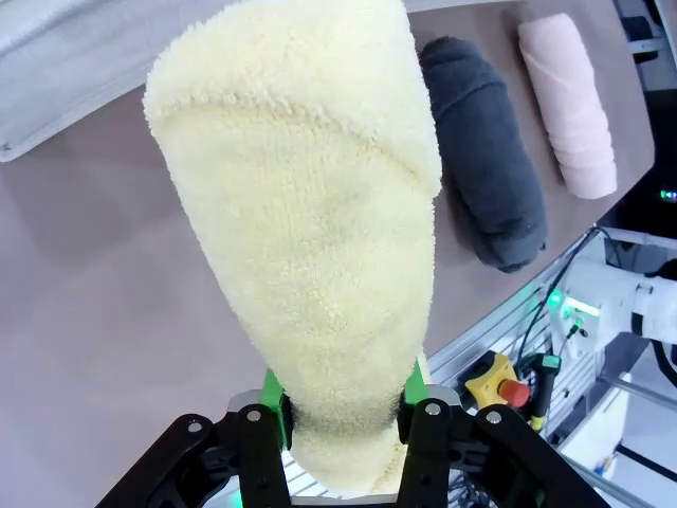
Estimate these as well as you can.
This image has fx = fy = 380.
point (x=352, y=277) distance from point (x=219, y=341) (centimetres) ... 22.0
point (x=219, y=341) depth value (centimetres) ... 28.4
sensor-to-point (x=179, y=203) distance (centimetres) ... 25.9
